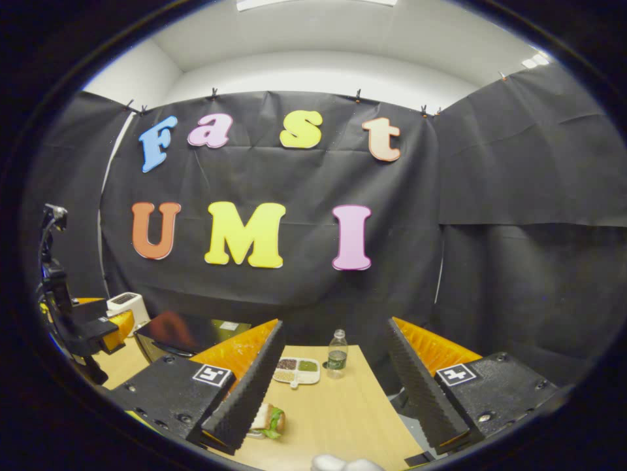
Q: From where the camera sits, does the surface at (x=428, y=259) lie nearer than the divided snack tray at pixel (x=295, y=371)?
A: no
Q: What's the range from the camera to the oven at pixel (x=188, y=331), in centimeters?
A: 47.6 centimeters
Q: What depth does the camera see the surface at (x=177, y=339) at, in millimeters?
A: 420 millimeters
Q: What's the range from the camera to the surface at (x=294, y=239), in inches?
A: 34.2 inches
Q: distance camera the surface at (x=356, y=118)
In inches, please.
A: 37.1 inches
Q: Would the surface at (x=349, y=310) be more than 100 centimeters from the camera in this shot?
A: no
